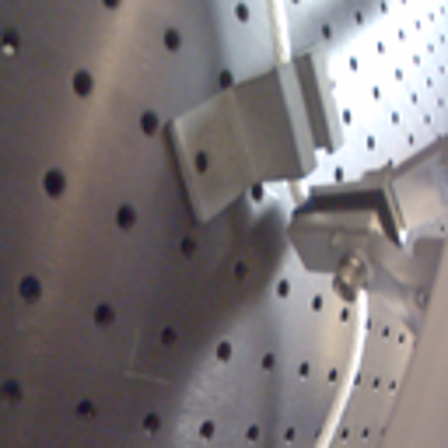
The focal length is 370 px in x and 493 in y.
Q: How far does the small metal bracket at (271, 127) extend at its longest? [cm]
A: It's about 5.6 centimeters long.
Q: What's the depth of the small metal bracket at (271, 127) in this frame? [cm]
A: The camera is 12.6 centimeters from the small metal bracket at (271, 127).
